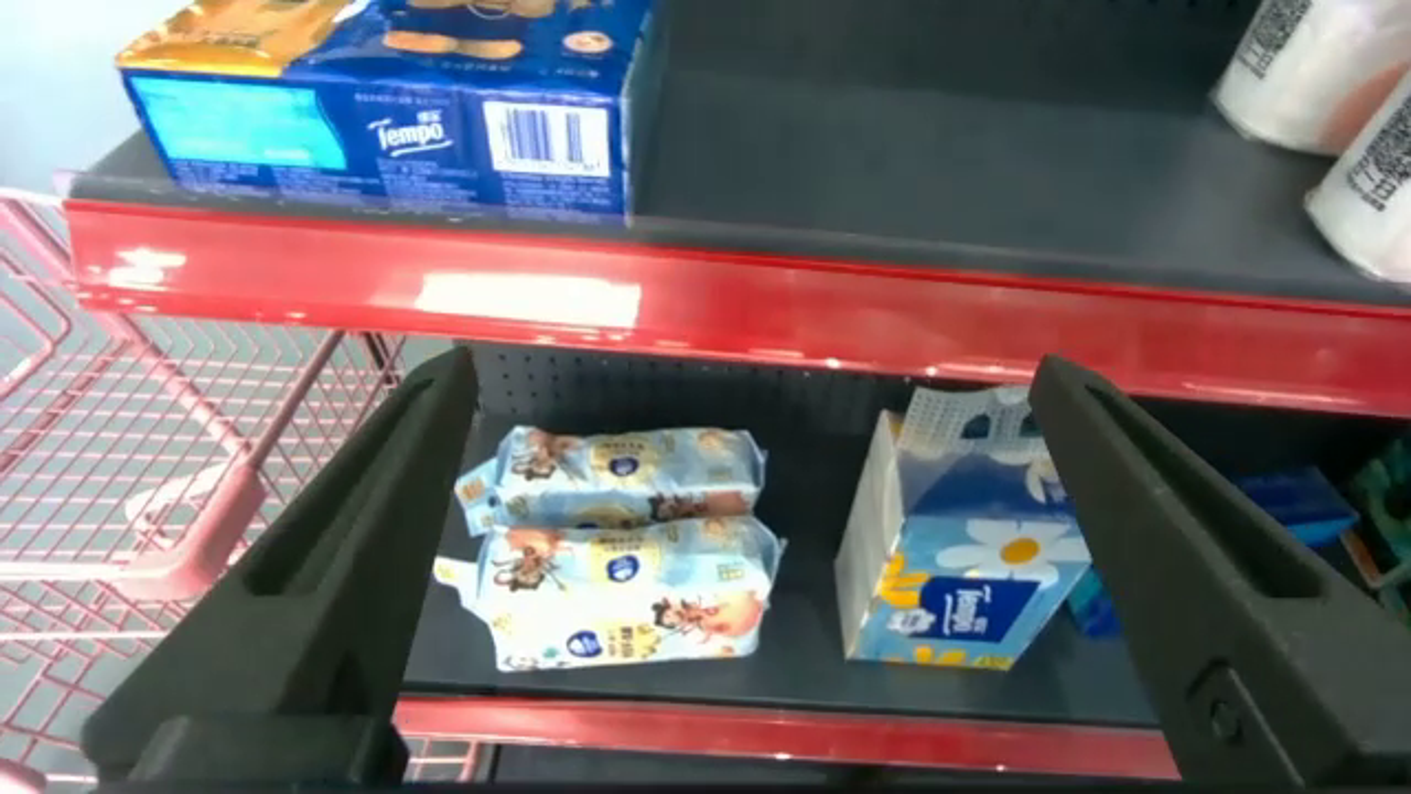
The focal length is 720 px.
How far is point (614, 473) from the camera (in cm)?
58.5
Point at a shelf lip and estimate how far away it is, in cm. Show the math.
Pixel: (556, 290)
Edge pixels: (734, 360), (743, 252)
Span in the image = √((743 - 734)² + (360 - 252)²) = 108 px
Physical span ≈ 3.9 cm
Depth = focal length × physical span / span in the image = 720 × 3.9 / 108 = 26.0 cm
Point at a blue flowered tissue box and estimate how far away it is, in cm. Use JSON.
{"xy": [962, 554], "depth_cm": 47.4}
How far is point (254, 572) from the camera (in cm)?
7.9
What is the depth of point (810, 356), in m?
0.27
